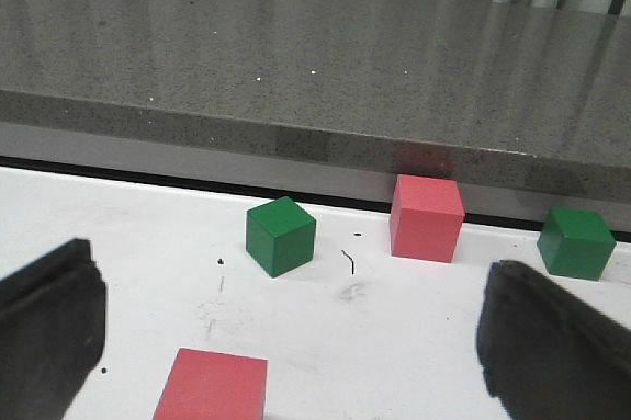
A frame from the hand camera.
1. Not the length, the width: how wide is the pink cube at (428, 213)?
The estimated width of the pink cube at (428, 213) is 2.6 inches.
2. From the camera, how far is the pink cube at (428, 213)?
In camera coordinates, the pink cube at (428, 213) has a depth of 20.0 inches.
